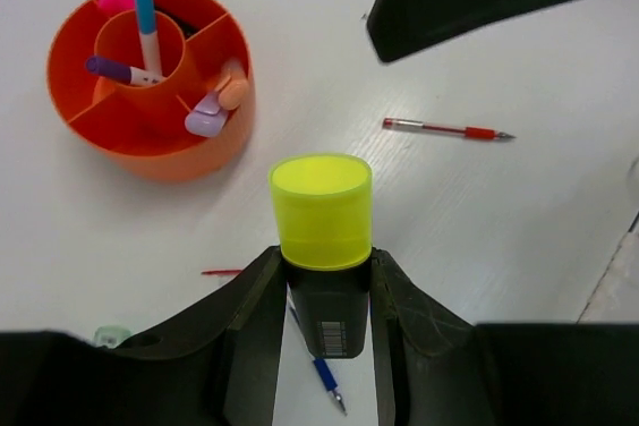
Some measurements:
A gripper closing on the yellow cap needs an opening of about 2.5 centimeters.
